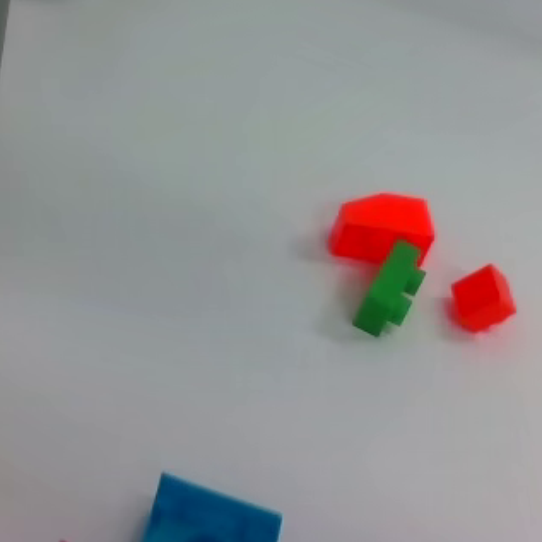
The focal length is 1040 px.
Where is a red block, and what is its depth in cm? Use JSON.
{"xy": [383, 219], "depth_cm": 34.3}
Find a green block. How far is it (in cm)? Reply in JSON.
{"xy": [399, 279], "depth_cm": 32.4}
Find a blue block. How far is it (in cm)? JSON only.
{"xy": [200, 529], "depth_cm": 25.3}
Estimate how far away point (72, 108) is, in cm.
38.0
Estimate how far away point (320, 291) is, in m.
0.334
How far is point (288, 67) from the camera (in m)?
0.426
